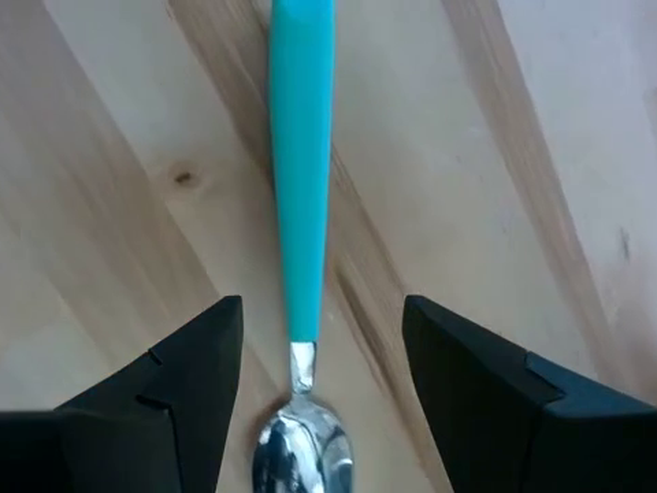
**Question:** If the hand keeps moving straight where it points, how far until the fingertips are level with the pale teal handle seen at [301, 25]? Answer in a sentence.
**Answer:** Projected onto the approach axis, the distance from the fingertips to the pale teal handle seen at [301, 25] comes to 47 millimetres.

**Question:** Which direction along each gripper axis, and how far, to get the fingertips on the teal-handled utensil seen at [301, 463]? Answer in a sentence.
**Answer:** In the gripper's frame, the offset from the fingertips to the teal-handled utensil seen at [301, 463] is 7 millimetres to the left, 76 millimetres down and 28 millimetres forward.

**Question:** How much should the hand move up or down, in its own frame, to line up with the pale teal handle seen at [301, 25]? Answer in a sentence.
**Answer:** For the arm to point straight at the pale teal handle seen at [301, 25], its up/down shift in the gripper frame is 70 millimetres up.

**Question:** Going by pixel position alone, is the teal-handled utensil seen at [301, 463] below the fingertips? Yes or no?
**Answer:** Yes.

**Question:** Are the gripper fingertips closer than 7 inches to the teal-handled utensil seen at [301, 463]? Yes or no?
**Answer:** yes

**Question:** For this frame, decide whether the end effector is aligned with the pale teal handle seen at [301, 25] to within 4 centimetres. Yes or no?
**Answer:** no

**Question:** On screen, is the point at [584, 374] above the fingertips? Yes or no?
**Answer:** No.

